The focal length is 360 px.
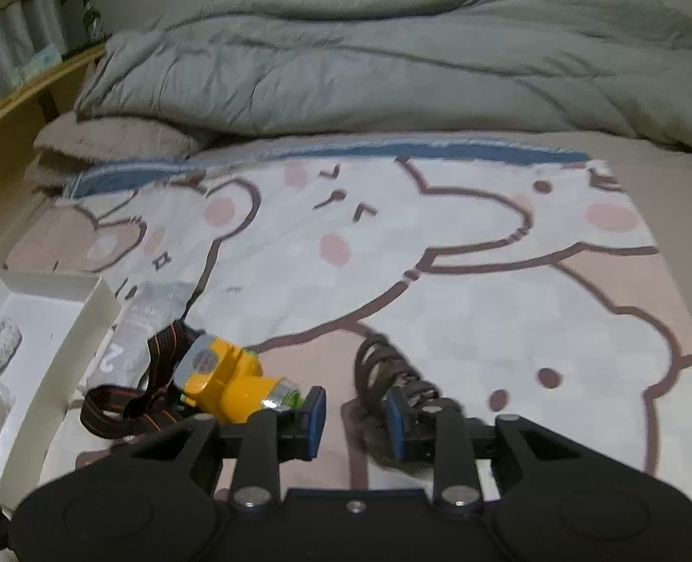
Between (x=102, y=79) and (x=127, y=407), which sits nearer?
(x=127, y=407)

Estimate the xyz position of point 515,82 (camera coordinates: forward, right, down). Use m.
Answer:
(0.488, 0.282, -0.345)

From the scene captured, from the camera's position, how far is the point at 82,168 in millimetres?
572

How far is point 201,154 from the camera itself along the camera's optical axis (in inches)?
25.41

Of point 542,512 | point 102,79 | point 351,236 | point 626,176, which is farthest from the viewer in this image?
point 102,79

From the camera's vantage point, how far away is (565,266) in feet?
0.951

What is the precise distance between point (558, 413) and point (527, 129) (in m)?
0.495

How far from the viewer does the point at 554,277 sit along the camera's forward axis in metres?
0.284

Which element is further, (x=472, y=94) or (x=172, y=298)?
(x=472, y=94)

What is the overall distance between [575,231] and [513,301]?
0.131 m

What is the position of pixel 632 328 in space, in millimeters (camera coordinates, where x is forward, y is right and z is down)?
(227, 242, 35)

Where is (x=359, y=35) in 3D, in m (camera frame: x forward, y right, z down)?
(0.571, 0.021, -0.478)

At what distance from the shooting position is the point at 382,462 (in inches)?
7.94

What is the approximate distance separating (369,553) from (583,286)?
0.314 m

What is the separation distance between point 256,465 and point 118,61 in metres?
0.771

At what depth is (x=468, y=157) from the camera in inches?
16.43

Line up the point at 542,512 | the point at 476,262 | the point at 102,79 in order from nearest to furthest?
the point at 542,512, the point at 476,262, the point at 102,79

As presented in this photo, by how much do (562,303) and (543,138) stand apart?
36.6 cm

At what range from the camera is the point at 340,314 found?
0.962ft

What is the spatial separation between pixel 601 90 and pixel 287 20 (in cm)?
68.5

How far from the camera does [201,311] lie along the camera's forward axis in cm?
32.0

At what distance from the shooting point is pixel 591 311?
25.0 cm

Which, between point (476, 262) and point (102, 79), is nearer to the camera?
point (476, 262)
